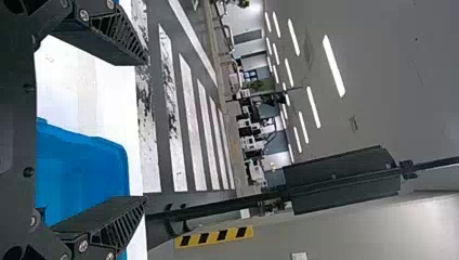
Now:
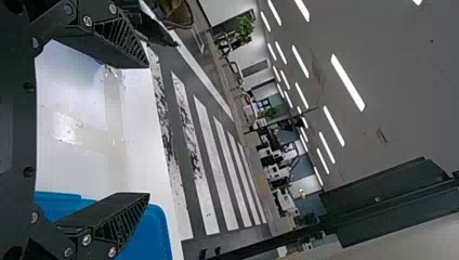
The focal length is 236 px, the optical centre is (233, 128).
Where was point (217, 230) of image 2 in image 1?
[185, 188]
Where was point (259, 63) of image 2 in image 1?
[253, 31]
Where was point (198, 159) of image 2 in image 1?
[176, 120]
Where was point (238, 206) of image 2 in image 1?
[209, 170]
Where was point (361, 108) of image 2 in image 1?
[341, 94]
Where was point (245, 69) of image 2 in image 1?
[237, 36]
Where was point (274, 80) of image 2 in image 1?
[265, 52]
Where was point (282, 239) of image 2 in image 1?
[243, 201]
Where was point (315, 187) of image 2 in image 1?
[286, 163]
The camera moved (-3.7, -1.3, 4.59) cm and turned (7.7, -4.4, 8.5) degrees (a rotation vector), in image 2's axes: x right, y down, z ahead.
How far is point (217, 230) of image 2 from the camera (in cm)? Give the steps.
In image 1: (185, 188)
Lens distortion: small
Without the rotation = (185, 188) rotated by (-7.7, 4.4, -8.5) degrees = (214, 228)
Shift in x = 214 - 217 = -3 px, too small to triangulate
Depth ≈ 279.7 cm
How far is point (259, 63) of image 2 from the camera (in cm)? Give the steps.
In image 1: (253, 31)
Lens distortion: small
Without the rotation = (253, 31) rotated by (-7.7, 4.4, -8.5) degrees = (258, 63)
Shift in x = 258 - 259 = -1 px, too small to triangulate
Depth ≈ 833.9 cm
